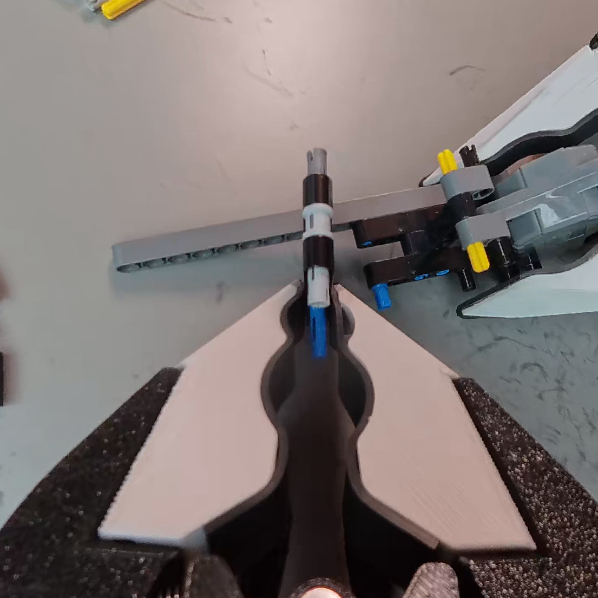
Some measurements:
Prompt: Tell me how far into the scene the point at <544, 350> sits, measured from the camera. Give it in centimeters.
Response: About 17.4 cm

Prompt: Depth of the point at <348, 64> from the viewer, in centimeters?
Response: About 19.7 cm

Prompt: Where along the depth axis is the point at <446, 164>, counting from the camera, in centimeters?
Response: About 14.6 cm

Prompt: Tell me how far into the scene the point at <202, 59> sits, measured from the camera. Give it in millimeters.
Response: About 181 mm

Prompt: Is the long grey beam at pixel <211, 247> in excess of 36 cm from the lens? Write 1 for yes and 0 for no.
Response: 0

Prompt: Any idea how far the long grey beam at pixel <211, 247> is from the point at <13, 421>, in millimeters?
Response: About 79 mm

